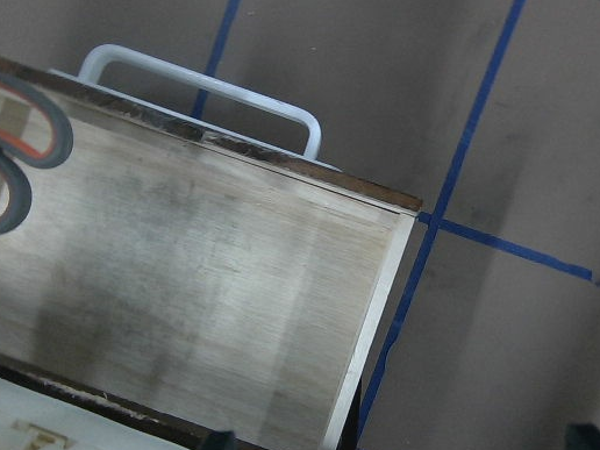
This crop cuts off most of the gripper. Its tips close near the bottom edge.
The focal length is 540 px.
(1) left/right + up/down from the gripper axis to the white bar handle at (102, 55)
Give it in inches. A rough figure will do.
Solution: left: 7in; up: 6in
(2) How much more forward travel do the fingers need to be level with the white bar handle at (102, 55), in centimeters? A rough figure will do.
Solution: about 21cm
